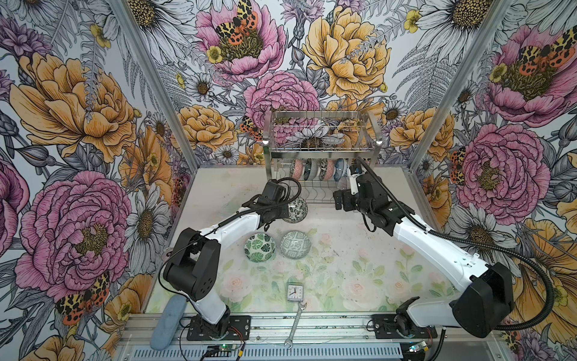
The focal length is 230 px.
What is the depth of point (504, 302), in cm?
44.5
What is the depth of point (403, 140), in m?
1.160
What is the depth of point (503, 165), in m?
0.746
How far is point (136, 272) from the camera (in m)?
0.803
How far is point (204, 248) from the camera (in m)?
0.464
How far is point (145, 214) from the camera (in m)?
0.855
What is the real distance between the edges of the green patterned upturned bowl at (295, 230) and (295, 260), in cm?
11.5
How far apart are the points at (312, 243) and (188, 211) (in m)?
0.577
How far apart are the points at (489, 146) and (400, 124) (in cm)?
37.6
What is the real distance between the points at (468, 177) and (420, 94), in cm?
39.4
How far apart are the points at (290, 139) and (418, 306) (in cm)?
84.0
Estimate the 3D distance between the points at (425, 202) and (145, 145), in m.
1.277
